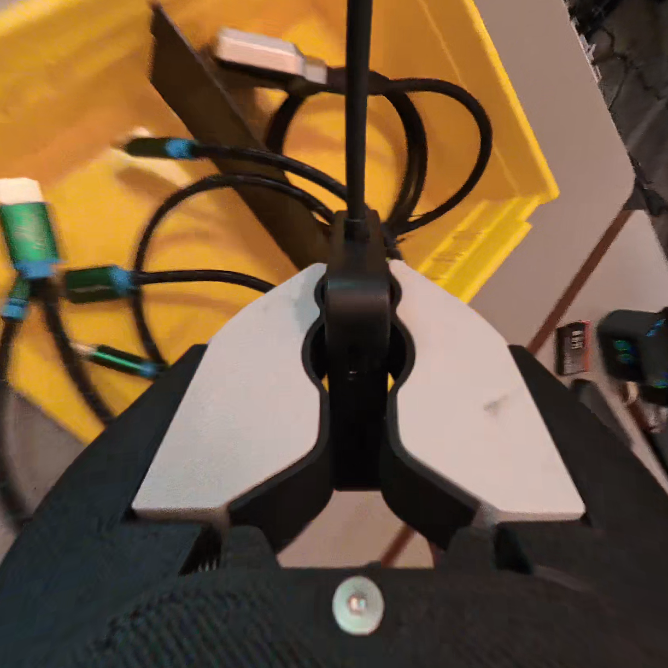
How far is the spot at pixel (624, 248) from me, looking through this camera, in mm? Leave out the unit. 493
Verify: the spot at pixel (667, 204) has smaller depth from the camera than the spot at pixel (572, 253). no
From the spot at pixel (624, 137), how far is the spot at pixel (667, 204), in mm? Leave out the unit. 423
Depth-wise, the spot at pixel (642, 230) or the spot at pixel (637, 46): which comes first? spot at pixel (642, 230)
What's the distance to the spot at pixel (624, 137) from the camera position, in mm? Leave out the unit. 1578
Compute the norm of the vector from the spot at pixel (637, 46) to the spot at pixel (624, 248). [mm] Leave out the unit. 1685
